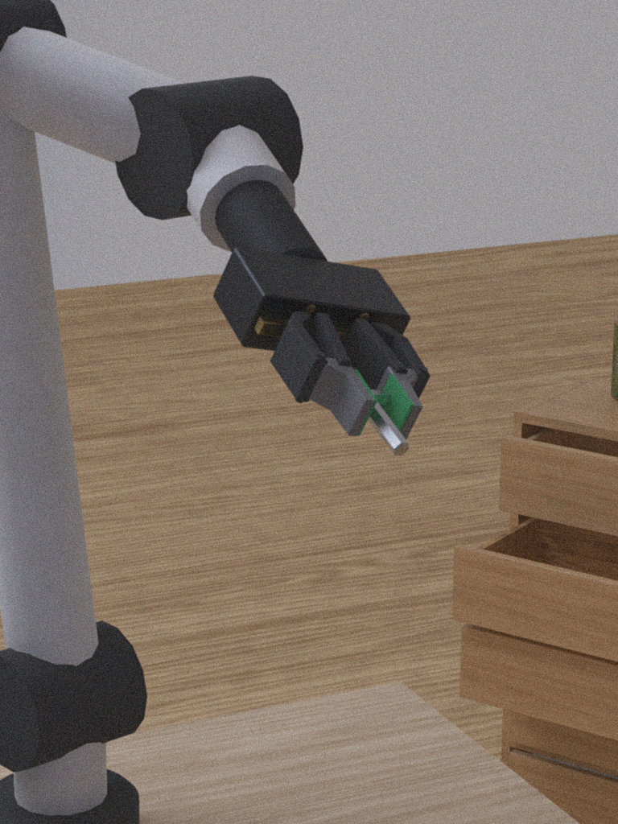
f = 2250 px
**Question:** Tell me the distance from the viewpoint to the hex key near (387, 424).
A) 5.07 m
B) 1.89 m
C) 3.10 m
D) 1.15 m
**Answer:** D)

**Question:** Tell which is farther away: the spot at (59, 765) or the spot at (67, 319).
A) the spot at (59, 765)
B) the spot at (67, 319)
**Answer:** B)

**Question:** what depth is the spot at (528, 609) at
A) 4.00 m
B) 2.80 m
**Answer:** B)

